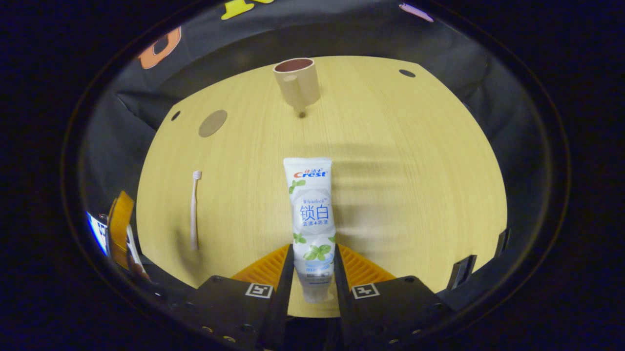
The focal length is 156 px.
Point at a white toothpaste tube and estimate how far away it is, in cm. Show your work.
Pixel: (309, 205)
Endpoints: (291, 230), (334, 228)
Apparent size = sqrt((334 - 291)^2 + (230 - 228)^2) = 43 px
Actual size ≈ 3.3 cm
Depth = focal length * actual size / apparent size = 156 * 3.3 / 43 = 12.0 cm
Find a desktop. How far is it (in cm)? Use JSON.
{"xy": [415, 171], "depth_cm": 22.6}
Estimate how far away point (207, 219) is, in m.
0.239
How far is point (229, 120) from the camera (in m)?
0.322
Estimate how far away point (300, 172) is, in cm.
12.6
